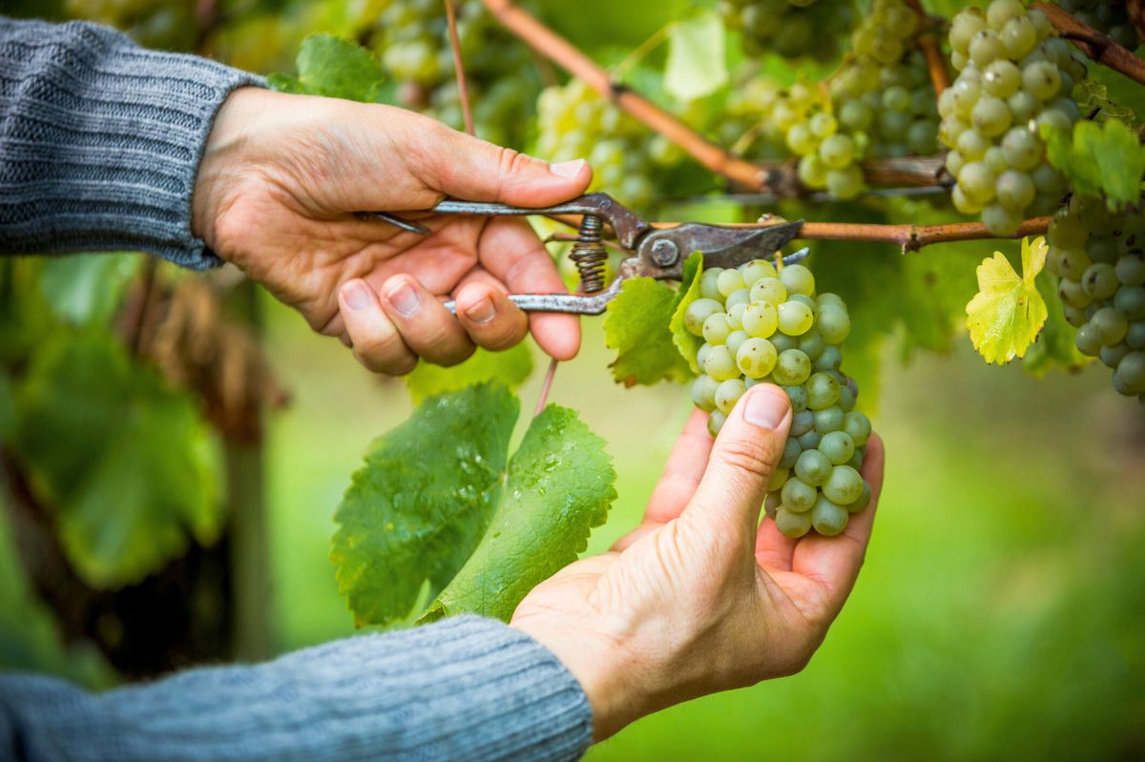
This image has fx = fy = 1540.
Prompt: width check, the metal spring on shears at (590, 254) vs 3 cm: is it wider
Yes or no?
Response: no

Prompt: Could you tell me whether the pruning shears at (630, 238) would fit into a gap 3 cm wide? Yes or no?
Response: no

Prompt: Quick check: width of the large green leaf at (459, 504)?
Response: approx. 12.6 cm

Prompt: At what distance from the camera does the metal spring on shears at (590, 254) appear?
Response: approx. 65.4 cm

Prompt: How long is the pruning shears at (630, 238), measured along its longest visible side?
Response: approx. 18.3 cm

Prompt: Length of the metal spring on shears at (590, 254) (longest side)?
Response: approx. 3.4 cm

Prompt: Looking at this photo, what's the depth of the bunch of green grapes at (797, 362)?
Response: approx. 57.6 cm

